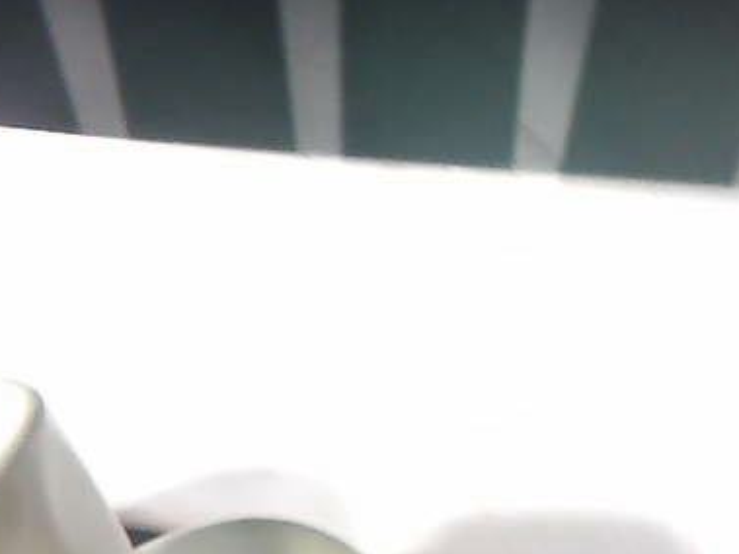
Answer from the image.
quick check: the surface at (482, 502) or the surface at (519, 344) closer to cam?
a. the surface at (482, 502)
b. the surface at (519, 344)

a.

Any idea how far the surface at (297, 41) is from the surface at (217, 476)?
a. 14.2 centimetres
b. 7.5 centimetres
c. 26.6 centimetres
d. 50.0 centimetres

a.

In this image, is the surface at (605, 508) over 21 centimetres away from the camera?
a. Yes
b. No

a.

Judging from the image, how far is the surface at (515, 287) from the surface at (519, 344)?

2.1 centimetres

